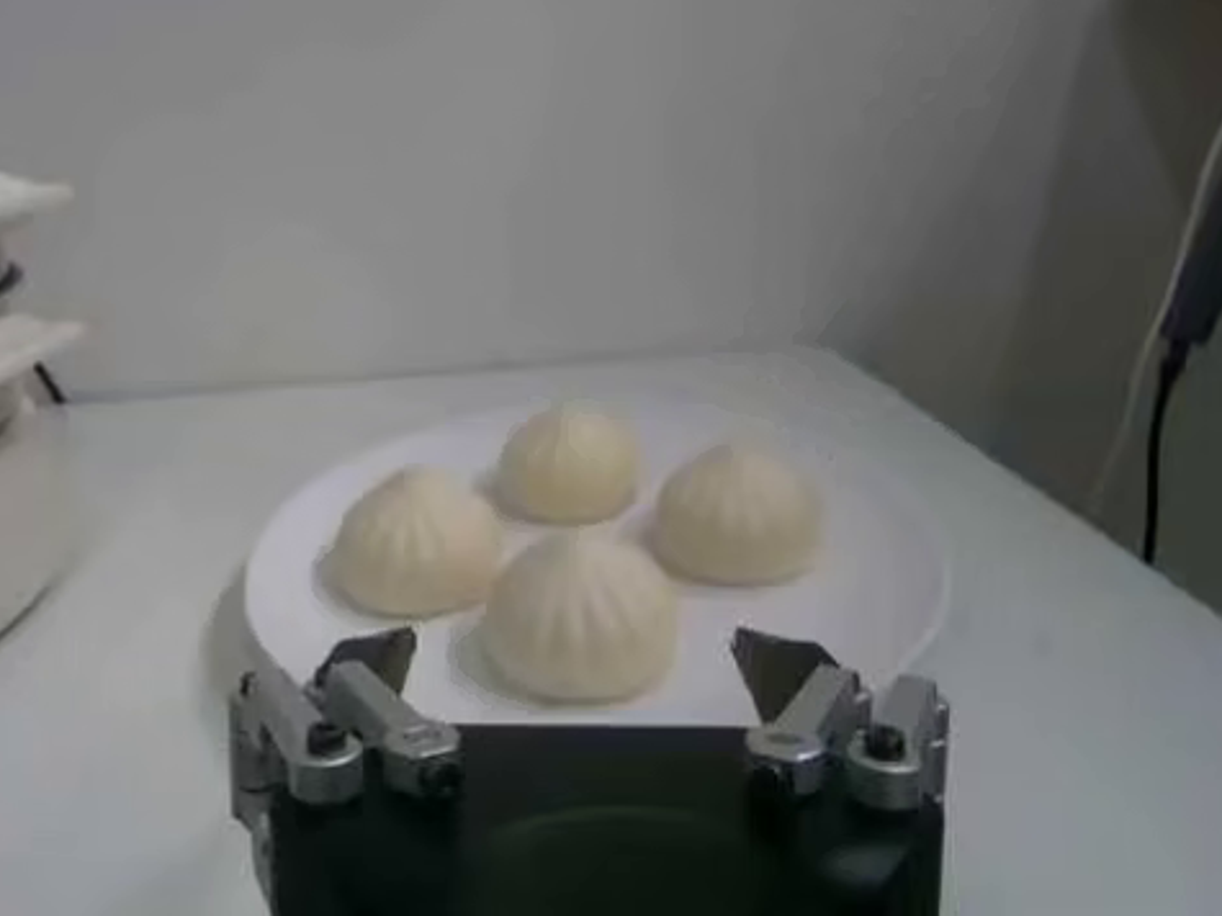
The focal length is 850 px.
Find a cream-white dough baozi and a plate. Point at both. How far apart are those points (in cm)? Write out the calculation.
Cream-white dough baozi: pixel (737, 513), depth ≈ 38.9 cm
Plate: pixel (868, 605), depth ≈ 39.0 cm
Difference in the image plane ≈ 7.5 cm
Depth difference = 39.0 - 38.9 = 0.1 cm
Distance = √(difference in the image plane² + depth difference²) = √(7.5² + 0.1²) = 7.5 cm
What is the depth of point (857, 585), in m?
0.41
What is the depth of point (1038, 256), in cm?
70.9
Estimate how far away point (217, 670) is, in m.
0.37
